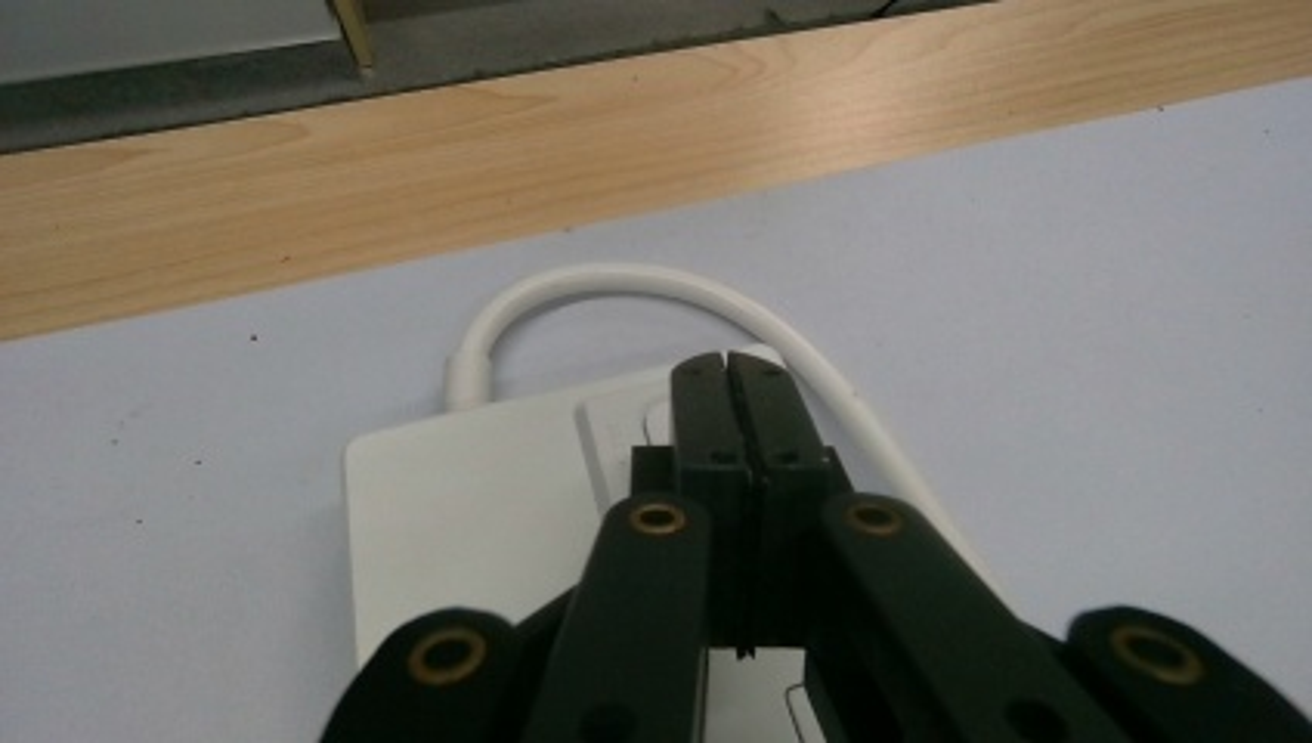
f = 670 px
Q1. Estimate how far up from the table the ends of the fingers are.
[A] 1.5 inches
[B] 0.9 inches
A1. A

